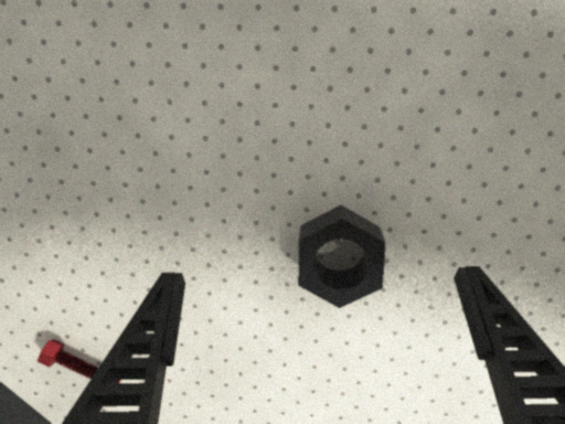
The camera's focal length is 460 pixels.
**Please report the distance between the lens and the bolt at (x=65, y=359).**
252 millimetres

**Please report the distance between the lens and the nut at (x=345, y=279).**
220 millimetres

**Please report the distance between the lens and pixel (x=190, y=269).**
238 millimetres

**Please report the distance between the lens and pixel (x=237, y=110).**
211 millimetres

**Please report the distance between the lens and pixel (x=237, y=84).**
207 millimetres

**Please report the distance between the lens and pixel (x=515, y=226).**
217 millimetres

